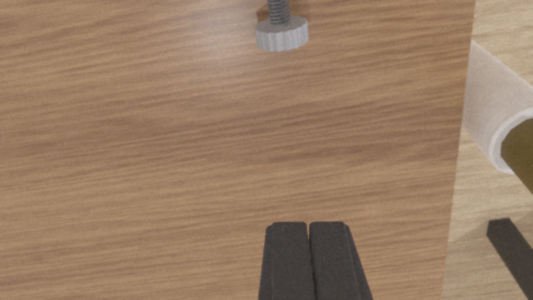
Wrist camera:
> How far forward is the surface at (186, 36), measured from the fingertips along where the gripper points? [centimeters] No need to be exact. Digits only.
32
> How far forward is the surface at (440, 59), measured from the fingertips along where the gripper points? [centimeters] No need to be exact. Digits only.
32
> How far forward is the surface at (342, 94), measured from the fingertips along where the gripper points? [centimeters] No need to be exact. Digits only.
32
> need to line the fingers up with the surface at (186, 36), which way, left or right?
left
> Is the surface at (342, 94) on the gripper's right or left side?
right
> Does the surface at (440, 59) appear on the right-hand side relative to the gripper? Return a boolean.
True
